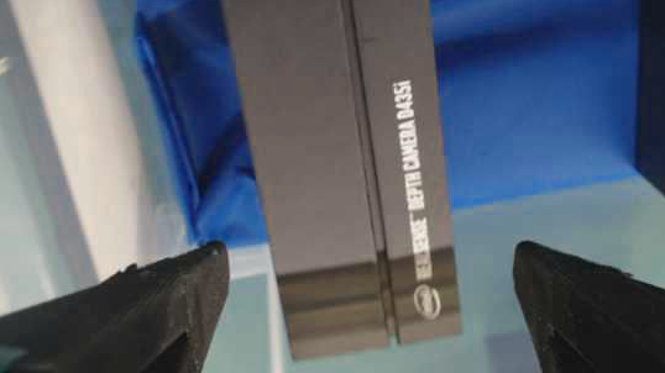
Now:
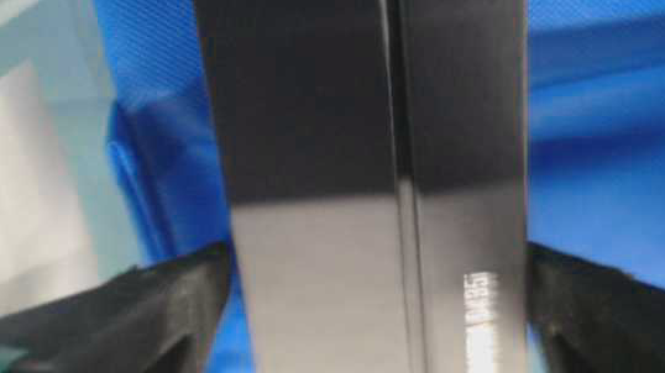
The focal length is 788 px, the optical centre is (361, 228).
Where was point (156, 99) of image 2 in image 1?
[167, 11]
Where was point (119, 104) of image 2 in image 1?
[140, 14]
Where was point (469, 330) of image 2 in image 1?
[400, 127]
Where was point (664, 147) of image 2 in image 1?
[562, 39]
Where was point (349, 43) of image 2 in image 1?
out of view
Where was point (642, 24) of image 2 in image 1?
out of view
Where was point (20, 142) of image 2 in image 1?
[80, 17]
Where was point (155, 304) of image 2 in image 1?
on the gripper
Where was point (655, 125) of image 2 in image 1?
[554, 21]
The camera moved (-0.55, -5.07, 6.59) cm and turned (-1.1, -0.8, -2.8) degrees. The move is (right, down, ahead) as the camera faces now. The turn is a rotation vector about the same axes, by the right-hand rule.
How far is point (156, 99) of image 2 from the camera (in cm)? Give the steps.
In image 1: (167, 11)
Lens distortion: small
Without the rotation = (167, 11) rotated by (1.1, 0.8, 2.8) degrees = (189, -14)
Parallax in y = -14 - 99 = -113 px
Pixels from centre = -14 - 228 = -242 px
Depth = (focal length * move down - pixels from centre * move ahead) / parallax = (788 * (-5.07) - (-242) * 6.59) / (-113) = (-3995.16 - (-1594.78)) / (-113) = -2400.38 / (-113) = 21.2 cm
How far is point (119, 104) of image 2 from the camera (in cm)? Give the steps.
In image 1: (140, 14)
Lens distortion: small
Without the rotation = (140, 14) rotated by (1.1, 0.8, 2.8) degrees = (162, -12)
Parallax in y = -12 - 104 = -116 px
Pixels from centre = -12 - 228 = -240 px
Depth = (focal length * move down - pixels from centre * move ahead) / parallax = (788 * (-5.07) - (-240) * 6.59) / (-116) = (-3995.16 - (-1581.6)) / (-116) = -2413.56 / (-116) = 20.8 cm
